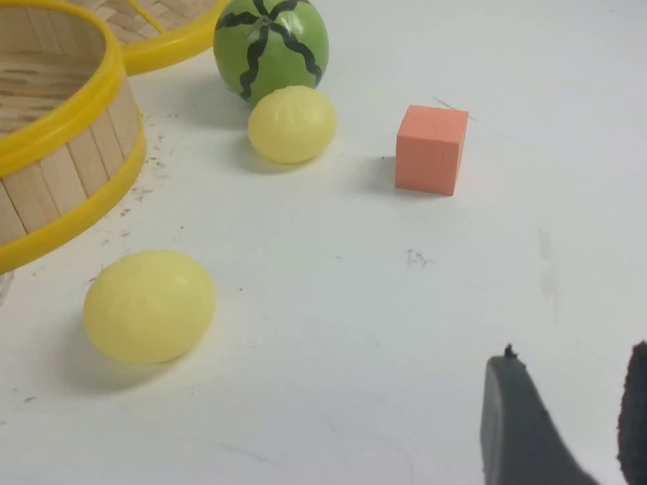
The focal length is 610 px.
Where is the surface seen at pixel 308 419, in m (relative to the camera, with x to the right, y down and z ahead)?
(-0.006, 0.071, 0.245)

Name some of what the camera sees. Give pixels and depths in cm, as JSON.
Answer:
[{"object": "orange cube", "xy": [431, 149], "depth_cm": 32.6}, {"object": "striped watermelon ball", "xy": [271, 46], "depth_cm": 37.0}]

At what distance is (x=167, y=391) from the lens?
259 millimetres

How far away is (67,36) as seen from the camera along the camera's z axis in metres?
0.41

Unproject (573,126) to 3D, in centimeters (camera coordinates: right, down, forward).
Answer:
(15.7, -7.3, 38.5)

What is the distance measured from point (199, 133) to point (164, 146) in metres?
0.02

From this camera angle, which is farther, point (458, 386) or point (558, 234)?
point (558, 234)

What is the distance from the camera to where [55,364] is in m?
0.27

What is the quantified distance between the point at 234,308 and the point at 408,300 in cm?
8.3

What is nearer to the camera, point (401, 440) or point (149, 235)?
point (401, 440)

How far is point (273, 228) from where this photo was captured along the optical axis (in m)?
0.33

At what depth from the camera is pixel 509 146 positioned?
37.4 centimetres

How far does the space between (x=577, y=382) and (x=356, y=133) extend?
21.1 cm

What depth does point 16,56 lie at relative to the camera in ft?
1.41

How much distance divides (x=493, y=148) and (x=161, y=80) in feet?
0.81

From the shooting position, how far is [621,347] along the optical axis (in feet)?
0.86

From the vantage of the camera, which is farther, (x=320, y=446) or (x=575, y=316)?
(x=575, y=316)

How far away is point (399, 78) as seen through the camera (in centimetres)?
44.3
